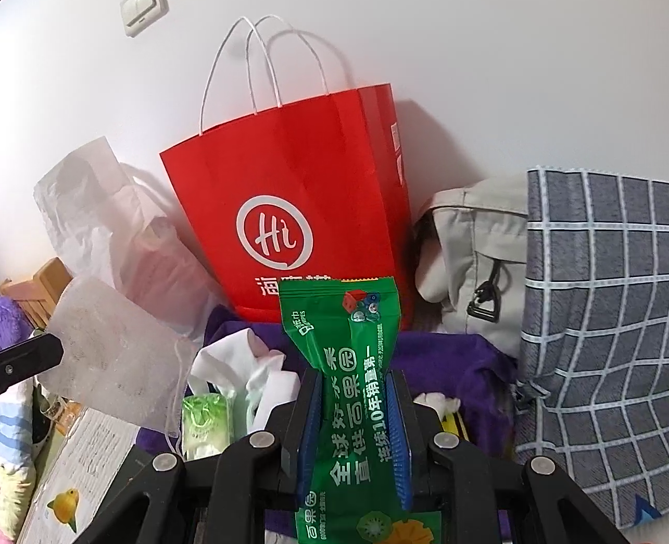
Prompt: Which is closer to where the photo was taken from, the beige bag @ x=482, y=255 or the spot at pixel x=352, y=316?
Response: The spot at pixel x=352, y=316.

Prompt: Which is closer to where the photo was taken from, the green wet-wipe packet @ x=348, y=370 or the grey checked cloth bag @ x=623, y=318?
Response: The green wet-wipe packet.

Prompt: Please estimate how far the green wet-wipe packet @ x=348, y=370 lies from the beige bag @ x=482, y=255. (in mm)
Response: 210 millimeters.

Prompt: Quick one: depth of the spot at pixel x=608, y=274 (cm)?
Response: 17.7 centimeters.

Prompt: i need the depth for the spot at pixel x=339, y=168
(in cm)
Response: 25.8 centimeters.

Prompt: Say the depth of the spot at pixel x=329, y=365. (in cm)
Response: 12.1 centimeters.

